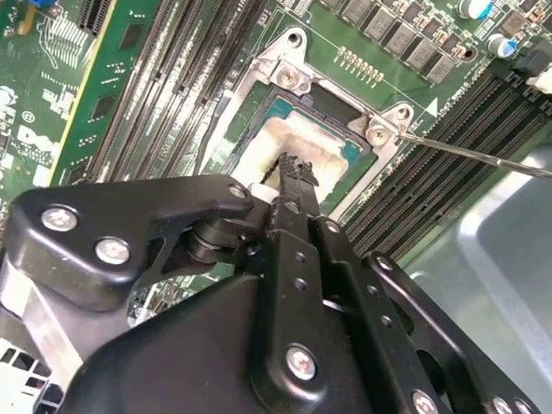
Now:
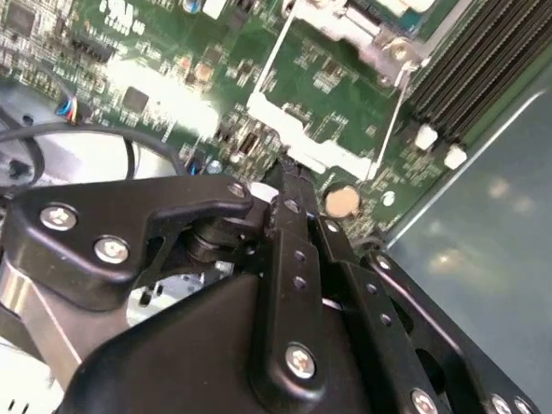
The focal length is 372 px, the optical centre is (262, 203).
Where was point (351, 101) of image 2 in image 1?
hidden
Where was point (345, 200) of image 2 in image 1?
hidden
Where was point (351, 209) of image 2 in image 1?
hidden
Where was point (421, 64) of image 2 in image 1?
hidden
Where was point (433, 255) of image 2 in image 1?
hidden
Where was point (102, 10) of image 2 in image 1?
hidden
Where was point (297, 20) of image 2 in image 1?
hidden
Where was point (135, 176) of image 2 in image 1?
hidden
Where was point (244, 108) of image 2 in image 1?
hidden
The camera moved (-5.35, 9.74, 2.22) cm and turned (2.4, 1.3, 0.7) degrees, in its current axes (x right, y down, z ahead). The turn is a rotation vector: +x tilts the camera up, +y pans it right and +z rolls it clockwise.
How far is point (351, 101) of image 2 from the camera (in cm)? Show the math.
Same point in image 1: hidden, so can't triangulate
Depth ≈ 18.5 cm
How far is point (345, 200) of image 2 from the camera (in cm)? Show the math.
Same point in image 1: hidden, so can't triangulate
Depth ≈ 20.8 cm
